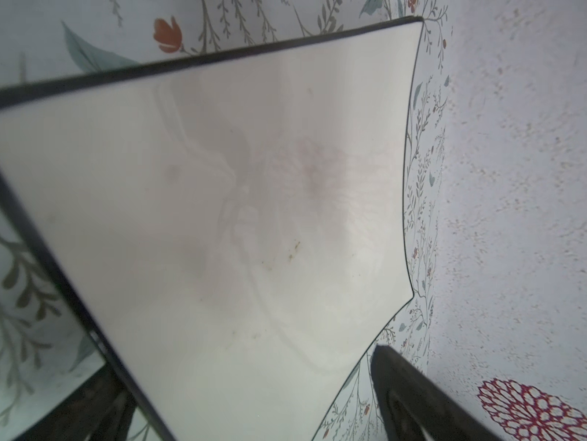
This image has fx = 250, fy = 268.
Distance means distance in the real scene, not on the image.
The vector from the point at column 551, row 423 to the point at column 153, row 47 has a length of 76.4 cm.
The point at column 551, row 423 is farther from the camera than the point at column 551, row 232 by 13.1 cm.
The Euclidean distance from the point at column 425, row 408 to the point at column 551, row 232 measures 43.0 cm.
